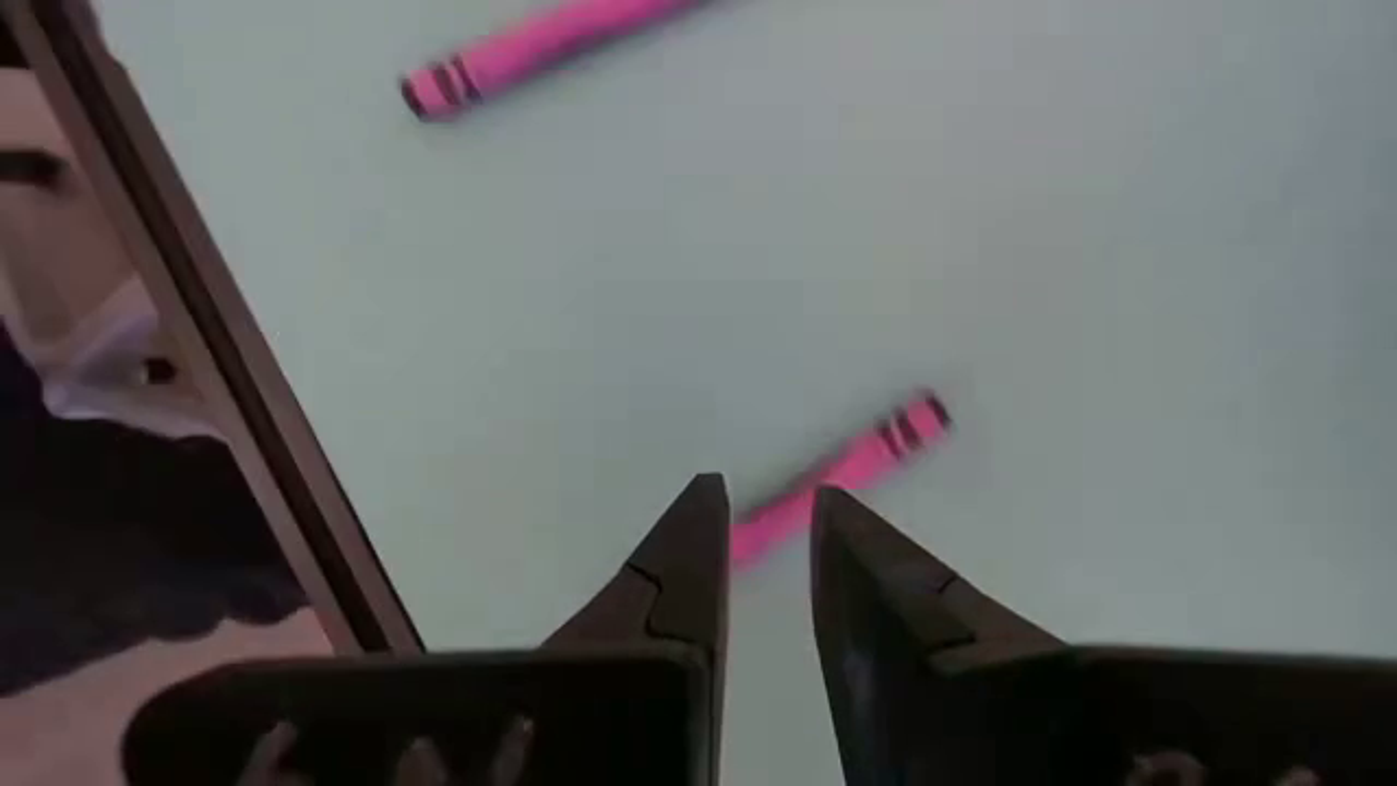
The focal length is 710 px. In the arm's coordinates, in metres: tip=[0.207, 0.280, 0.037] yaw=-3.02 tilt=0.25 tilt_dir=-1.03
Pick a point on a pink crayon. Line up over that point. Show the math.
Pink crayon: pixel (909, 433)
Going straight down, the gripper lands at: (773, 459)
Error right in the image ≈ 0.027 m
Error up in the image ≈ 0.006 m
Image right, in the arm's axes = (cos(yaw), sin(yaw)) = (cos(-3.02), sin(-3.02)) = (-0.993, -0.121)
Image up, in the arm's axes = (-sin(yaw), cos(yaw)) = (0.121, -0.993)
Move = error right * image right + error up * image up = 0.027 * (-0.993, -0.121) + 0.006 * (0.121, -0.993) = (-0.026, -0.009) m
Target = tip + move = (0.207, 0.280) + (-0.026, -0.009) = (0.181, 0.271) m
Length of the move = sqrt((-0.026)^2 + (-0.009)^2) = 0.028 m
Lined up before moving (within 0.02 m)? 0.028 >= 0.02, so no
